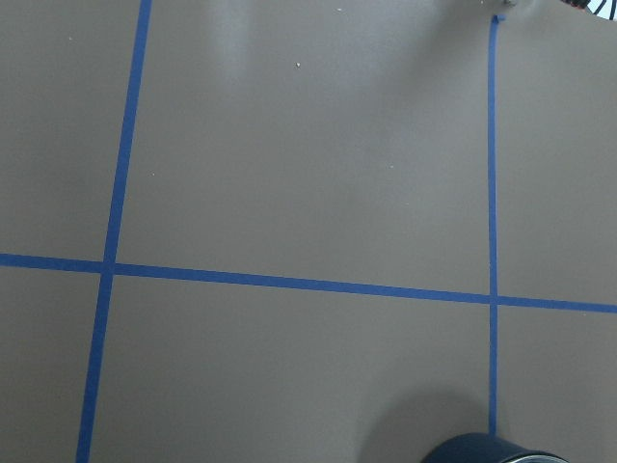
What's the distance to point column 73, row 318 from the camera position (inches)? Tell me briefly.
=> Point column 73, row 318 appears at a camera distance of 14.6in.
What is the depth value of point column 83, row 108 (inches)? Tell me briefly.
=> Point column 83, row 108 appears at a camera distance of 15.4in.
Next: point column 472, row 82 or point column 215, row 417, which is closer to the camera? Use a full sentence.
=> Of point column 472, row 82 and point column 215, row 417, the shallower in depth is point column 215, row 417.
depth of point column 52, row 15
(in inches) Use a full sentence.
=> The z-distance from the camera to point column 52, row 15 is 15.5in.
Tell me the distance from the viewpoint to point column 204, row 104. (in inches) Tell me briefly.
=> The scene depth at point column 204, row 104 is 16.7in.
Measure point column 73, row 318 to point column 204, row 104, straight line. (in inches) Use a full sentence.
=> The distance of point column 73, row 318 from point column 204, row 104 is about 8.8in.
